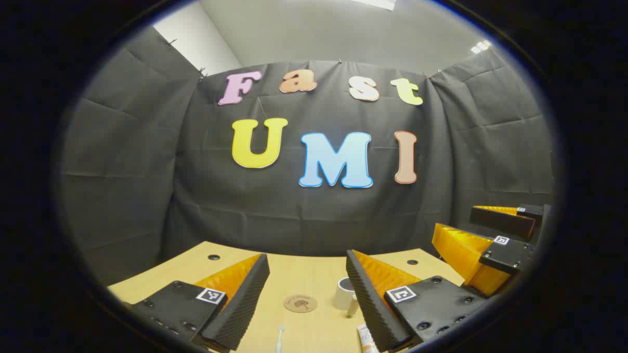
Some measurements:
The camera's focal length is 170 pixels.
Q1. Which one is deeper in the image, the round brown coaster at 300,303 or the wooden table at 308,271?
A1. The wooden table

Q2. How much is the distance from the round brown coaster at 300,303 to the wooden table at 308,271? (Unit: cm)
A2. 23.7 centimetres

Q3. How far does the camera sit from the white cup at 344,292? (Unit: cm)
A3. 34.3 centimetres

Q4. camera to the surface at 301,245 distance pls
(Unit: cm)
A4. 88.1 centimetres

